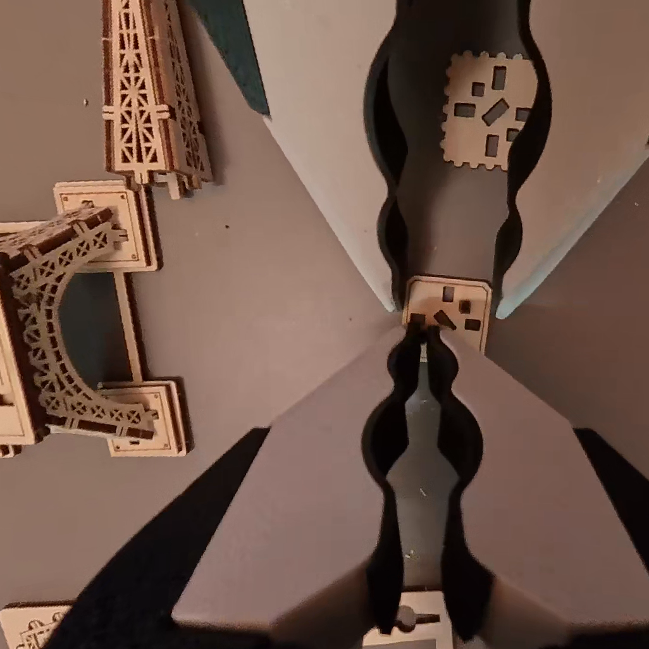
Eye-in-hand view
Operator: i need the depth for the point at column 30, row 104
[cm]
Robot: 17.1 cm, roughly.
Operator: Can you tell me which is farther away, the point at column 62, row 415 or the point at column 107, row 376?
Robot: The point at column 107, row 376 is the more distant one.
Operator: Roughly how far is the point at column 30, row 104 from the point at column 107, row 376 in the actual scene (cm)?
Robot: roughly 7.9 cm
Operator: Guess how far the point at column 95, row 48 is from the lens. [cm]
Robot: It's about 16.4 cm away.
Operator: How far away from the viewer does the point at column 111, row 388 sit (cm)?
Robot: Somewhere near 17.3 cm.
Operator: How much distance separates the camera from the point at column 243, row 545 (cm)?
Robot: Looks like 7.4 cm.
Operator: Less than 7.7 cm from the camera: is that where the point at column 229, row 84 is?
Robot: No.
